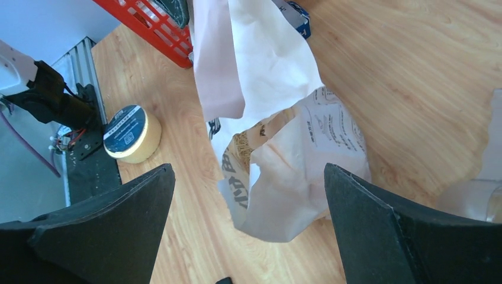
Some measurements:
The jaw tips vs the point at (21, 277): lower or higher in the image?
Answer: higher
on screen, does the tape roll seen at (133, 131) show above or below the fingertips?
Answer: above
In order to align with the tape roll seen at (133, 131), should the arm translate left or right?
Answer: left
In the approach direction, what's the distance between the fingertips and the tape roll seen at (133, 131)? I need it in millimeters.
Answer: 212 mm
